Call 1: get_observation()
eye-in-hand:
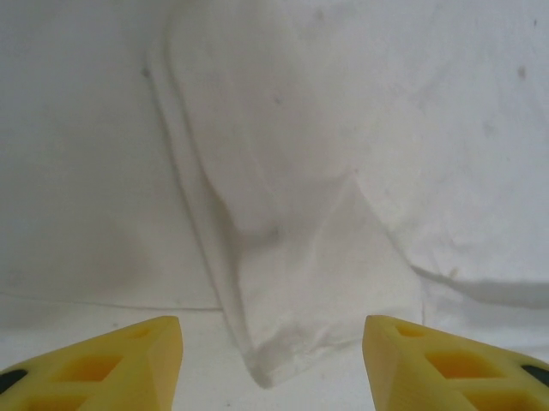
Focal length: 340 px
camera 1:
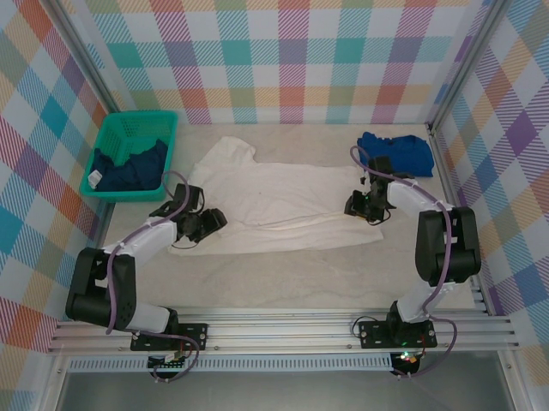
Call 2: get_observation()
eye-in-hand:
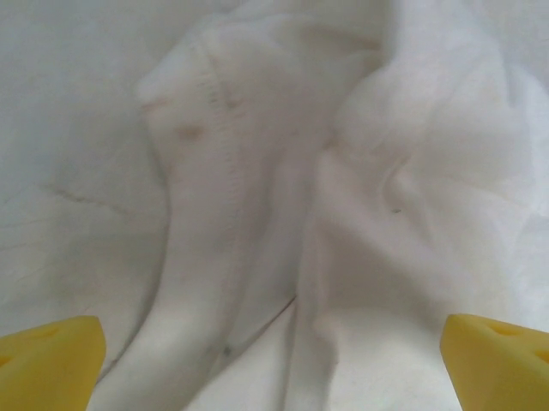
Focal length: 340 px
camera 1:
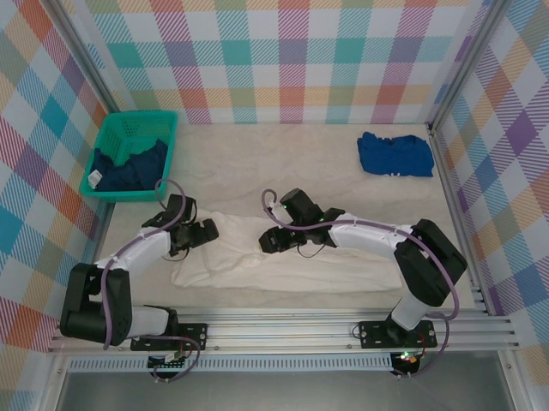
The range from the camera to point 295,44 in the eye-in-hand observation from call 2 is 11 cm.
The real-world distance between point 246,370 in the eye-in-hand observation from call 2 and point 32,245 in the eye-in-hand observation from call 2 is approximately 8 cm.
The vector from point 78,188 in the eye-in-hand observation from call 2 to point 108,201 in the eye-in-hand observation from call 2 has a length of 1 cm.
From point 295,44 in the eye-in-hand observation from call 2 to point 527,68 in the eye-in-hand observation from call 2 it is 9 cm.
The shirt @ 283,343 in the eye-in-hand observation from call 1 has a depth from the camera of 14 cm.
